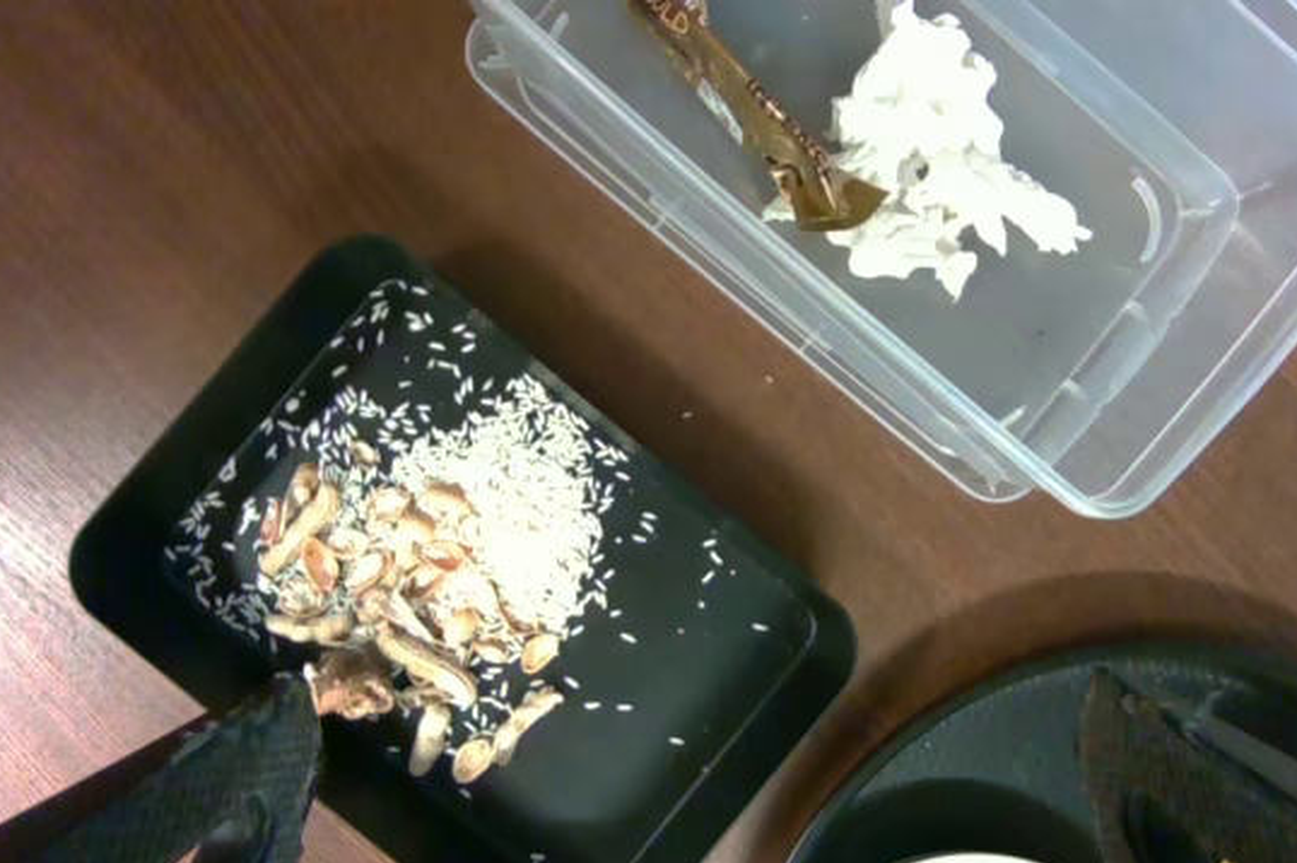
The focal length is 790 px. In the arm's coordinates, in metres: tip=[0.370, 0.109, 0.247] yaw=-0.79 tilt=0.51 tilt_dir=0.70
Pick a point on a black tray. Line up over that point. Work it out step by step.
Black tray: pixel (611, 796)
Spot straight below the gripper: (675, 543)
Gap right in the image ≈ -0.026 m
Gap up in the image ≈ -0.112 m
Image right, in the arm's axes = (cos(yaw), sin(yaw)) = (cos(-0.79), sin(-0.79)) = (0.704, -0.710)
Image up, in the arm's axes = (-sin(yaw), cos(yaw)) = (0.710, 0.704)
Move = gap right * image right + gap up * image up = -0.026 * (0.704, -0.710) + (-0.112) * (0.710, 0.704) = (-0.098, -0.060) m
Goal = tip + move = (0.370, 0.109) + (-0.098, -0.060) = (0.272, 0.049) m
Distance to move = sqrt((-0.098)^2 + (-0.060)^2) = 0.115 m
Lined up before moving (within 0.02 m)? 0.115 >= 0.02, so no
